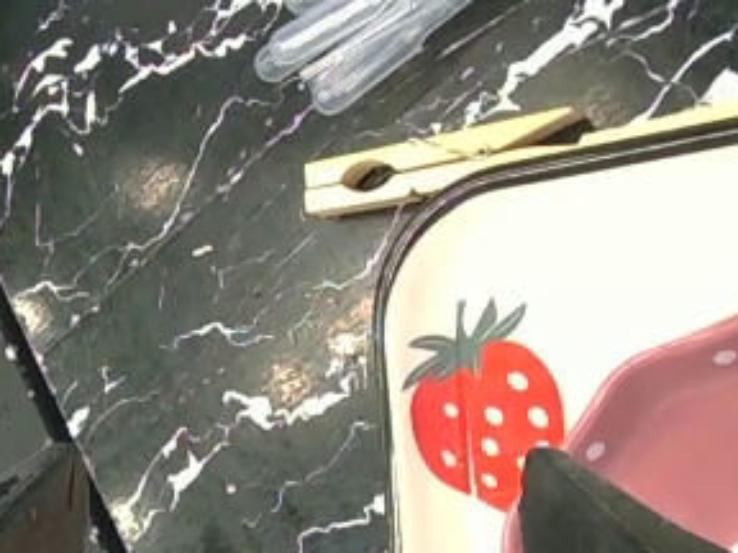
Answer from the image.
Query: How much distance separates the camera from pixel (495, 513) in millimetres? Number only.
Result: 297
Query: Which of the two, pixel (124, 236) or pixel (380, 57), is further from the camera?
Result: pixel (124, 236)
Query: Of pixel (503, 433) and pixel (247, 487), which lies nearer to the camera?
Result: pixel (503, 433)
